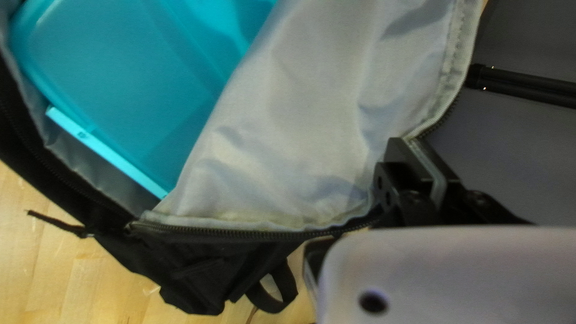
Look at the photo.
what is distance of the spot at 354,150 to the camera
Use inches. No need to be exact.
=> The depth is 7 in.
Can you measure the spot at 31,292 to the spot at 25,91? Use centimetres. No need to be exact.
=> Straight line: 23 cm.
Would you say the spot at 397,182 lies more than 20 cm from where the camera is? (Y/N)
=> N
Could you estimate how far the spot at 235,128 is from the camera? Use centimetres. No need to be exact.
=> It's roughly 15 cm from the lens.
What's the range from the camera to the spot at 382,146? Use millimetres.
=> It's about 166 mm away.
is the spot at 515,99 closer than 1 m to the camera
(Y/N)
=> Y
